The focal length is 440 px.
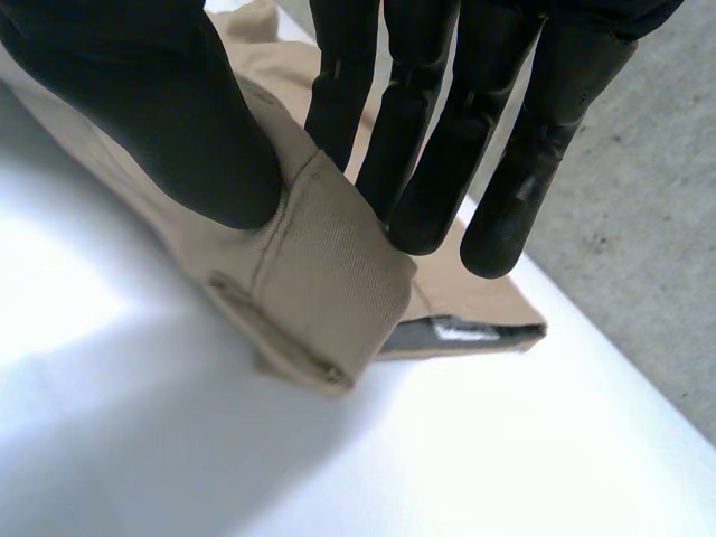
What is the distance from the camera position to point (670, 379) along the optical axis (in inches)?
19.71

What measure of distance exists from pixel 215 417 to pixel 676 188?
0.53 meters

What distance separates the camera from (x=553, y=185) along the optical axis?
1.792 ft

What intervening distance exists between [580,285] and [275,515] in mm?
496

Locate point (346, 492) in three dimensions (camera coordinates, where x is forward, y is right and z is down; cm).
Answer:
(18.2, -0.3, 9.5)

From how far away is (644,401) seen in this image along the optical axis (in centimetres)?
45.8

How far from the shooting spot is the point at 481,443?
25.2 centimetres

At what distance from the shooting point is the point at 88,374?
0.505 feet

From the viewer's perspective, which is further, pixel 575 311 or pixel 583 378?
pixel 575 311

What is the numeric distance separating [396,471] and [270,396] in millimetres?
70

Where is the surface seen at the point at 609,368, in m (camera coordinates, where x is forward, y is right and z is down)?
(0.461, 0.269, 0.109)

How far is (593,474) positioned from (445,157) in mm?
281

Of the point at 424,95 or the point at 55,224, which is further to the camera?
the point at 55,224

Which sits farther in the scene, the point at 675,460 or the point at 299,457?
the point at 675,460

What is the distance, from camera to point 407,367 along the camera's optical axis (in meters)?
0.26

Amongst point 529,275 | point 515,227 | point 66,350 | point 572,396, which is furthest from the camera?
point 529,275

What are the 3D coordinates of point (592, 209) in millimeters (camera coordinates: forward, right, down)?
(525, 286, -66)

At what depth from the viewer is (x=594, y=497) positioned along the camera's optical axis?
11.08 inches

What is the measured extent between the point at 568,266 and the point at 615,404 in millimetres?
195

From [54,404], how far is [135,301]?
5.1 centimetres

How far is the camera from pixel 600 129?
0.51 m

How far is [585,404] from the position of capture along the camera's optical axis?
36.4cm

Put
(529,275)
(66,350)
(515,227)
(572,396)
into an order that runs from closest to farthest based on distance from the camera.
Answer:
(515,227) < (66,350) < (572,396) < (529,275)
